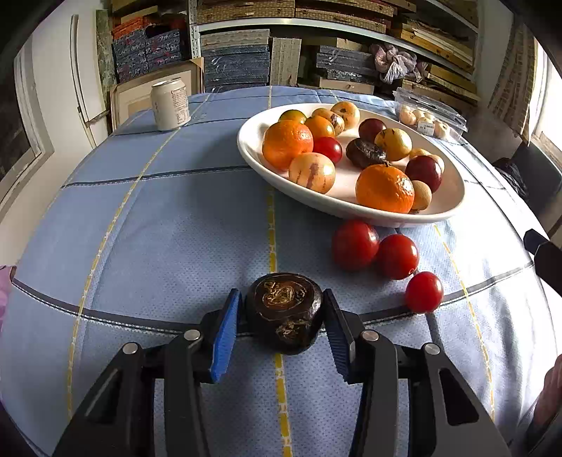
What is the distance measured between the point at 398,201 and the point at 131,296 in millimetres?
200

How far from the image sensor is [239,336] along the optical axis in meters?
0.114

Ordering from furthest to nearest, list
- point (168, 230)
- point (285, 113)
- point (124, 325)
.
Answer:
1. point (285, 113)
2. point (168, 230)
3. point (124, 325)

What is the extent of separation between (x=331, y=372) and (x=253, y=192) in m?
0.157

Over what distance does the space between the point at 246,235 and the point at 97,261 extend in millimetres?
139

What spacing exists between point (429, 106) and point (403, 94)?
0.069m

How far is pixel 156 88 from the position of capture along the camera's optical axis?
9.50 inches

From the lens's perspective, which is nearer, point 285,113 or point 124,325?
point 124,325

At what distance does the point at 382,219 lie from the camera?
12.7 cm

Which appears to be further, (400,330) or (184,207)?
(184,207)

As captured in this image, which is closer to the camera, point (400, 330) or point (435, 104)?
point (400, 330)

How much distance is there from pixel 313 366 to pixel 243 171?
187 millimetres

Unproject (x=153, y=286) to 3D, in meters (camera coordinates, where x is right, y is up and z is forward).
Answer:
(-0.090, -0.033, 0.130)

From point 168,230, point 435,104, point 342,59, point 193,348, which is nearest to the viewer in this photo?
point 193,348

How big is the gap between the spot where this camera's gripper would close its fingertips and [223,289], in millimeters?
37

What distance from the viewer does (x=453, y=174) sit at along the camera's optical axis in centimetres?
18.3

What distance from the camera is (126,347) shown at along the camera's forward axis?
62mm

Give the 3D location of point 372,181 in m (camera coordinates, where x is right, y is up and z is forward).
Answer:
(0.064, 0.040, 0.139)

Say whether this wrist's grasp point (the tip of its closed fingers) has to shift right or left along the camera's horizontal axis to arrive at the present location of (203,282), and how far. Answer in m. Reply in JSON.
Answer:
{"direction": "left", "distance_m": 0.051}

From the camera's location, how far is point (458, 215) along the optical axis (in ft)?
0.614

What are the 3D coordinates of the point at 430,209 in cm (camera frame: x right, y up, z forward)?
(13.8, 2.7, 16.5)

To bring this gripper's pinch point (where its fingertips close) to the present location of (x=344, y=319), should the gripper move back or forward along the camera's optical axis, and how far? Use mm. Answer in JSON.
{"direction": "back", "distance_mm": 41}

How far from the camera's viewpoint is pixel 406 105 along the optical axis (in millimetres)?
364

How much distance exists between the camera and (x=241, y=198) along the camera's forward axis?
0.613 ft

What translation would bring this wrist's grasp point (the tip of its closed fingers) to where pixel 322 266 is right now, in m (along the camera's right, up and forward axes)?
(0.028, 0.016, 0.014)

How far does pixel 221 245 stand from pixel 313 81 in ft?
4.457

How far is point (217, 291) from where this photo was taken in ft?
0.430
